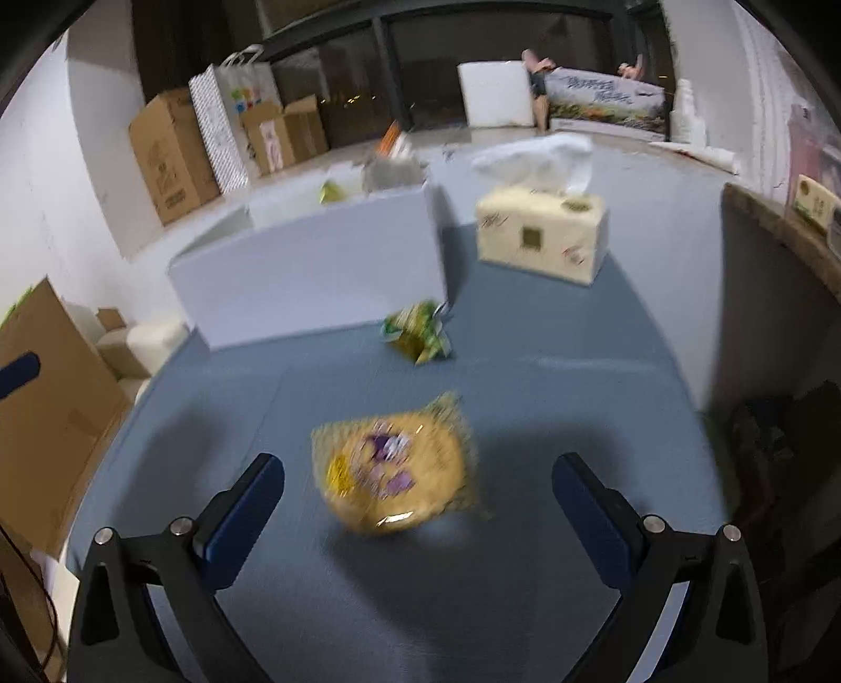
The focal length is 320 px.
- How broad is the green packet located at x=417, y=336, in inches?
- My estimate is 1.7 inches.
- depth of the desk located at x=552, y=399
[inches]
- Maybe 8.1 inches.
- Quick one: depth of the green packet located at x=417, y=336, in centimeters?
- Estimated at 23.0 centimeters.
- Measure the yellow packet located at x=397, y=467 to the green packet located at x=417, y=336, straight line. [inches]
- Straight line: 3.8 inches.
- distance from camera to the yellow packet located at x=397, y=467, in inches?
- Looks like 6.6 inches.
